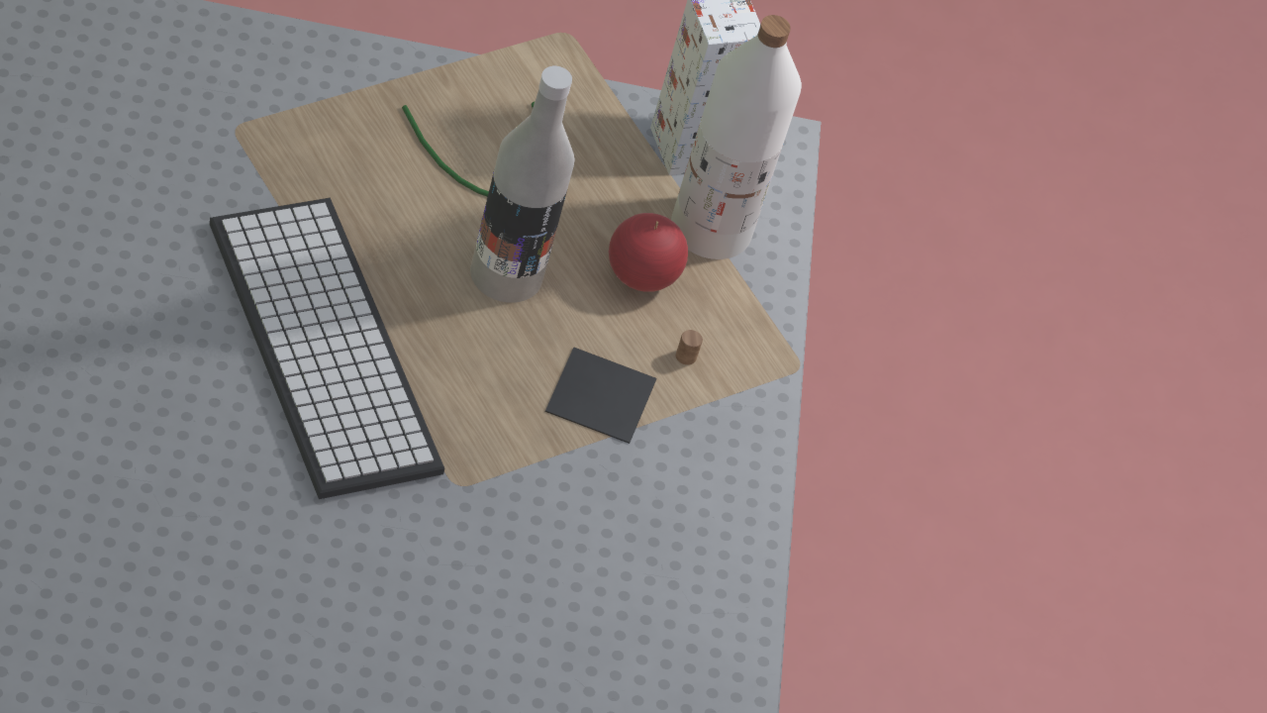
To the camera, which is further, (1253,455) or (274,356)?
(1253,455)

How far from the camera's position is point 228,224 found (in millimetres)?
3718

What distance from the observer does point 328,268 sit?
3706 millimetres

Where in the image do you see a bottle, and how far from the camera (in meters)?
[526, 197], 3.620 meters

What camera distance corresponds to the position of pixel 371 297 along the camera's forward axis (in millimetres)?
3698

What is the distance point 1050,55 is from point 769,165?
1.613 m

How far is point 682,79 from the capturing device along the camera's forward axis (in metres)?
3.826

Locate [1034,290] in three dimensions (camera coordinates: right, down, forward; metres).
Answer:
(0.548, -0.090, 4.976)

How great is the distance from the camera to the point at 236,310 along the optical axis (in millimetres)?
3672

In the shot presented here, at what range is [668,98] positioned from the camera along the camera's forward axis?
3.872m

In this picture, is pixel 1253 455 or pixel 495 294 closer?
pixel 495 294

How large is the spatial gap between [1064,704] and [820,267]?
72.9cm

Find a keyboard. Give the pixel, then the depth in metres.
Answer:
(326, 348), 3.642 metres

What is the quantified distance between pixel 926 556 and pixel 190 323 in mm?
1327

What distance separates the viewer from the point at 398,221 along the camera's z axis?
149.07 inches

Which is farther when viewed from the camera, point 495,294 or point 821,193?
point 821,193

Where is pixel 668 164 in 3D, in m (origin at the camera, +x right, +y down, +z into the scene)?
(0.038, -0.205, 3.896)

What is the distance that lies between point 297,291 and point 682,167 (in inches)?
18.39

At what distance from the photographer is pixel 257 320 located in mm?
3651
